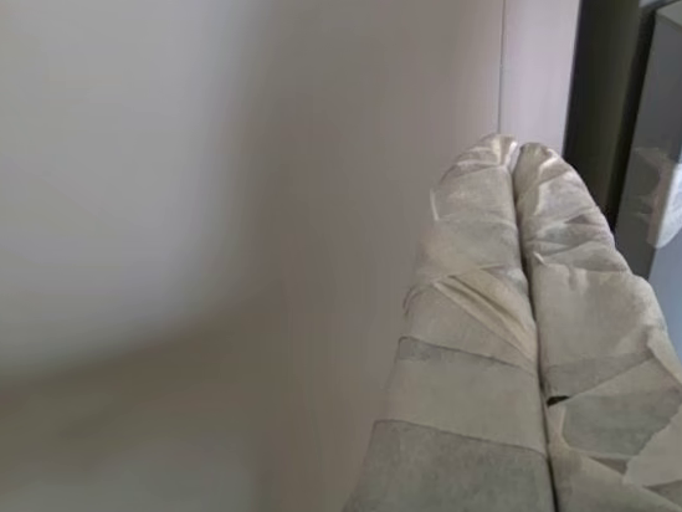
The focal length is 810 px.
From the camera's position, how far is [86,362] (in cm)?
52.0

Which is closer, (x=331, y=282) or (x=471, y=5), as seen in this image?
(x=471, y=5)

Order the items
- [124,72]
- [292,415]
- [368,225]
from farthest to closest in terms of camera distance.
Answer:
1. [292,415]
2. [368,225]
3. [124,72]

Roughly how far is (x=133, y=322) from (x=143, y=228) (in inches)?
2.85

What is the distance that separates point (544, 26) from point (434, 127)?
0.338ft

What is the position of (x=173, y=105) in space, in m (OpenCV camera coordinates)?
(-0.084, -0.079, 0.431)

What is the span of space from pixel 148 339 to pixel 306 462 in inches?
10.18

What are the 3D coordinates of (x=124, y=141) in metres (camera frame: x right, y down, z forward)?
(-0.108, -0.060, 0.431)

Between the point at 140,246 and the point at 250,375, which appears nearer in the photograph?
the point at 140,246

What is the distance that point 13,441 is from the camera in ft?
1.748

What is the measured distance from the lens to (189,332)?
1.803 ft

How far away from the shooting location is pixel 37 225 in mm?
439

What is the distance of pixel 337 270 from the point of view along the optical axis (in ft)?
1.933

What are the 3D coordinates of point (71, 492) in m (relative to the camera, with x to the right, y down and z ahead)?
(-0.181, 0.161, 0.596)

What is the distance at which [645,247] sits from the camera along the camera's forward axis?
2.154ft

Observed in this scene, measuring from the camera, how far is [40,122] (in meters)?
0.402

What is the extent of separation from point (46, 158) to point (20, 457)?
224mm

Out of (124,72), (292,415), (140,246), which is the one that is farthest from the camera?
(292,415)

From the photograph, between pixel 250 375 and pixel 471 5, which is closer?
pixel 471 5

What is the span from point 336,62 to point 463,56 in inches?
3.81

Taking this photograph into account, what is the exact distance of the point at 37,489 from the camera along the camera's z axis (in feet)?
1.885

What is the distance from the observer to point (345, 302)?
0.619 m

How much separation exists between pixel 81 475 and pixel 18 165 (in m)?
0.261
